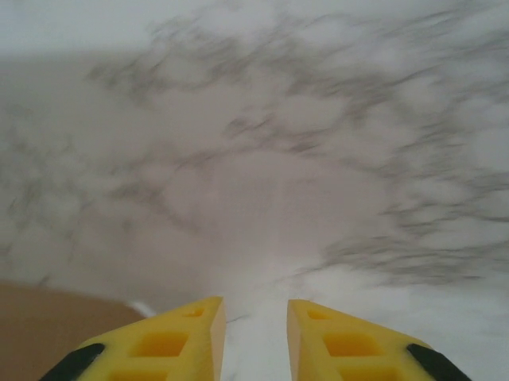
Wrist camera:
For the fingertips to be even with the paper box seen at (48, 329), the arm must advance 6.2 cm.
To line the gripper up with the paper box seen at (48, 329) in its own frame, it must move 7.7 cm down.
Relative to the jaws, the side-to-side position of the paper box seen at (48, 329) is 12.3 cm to the left.
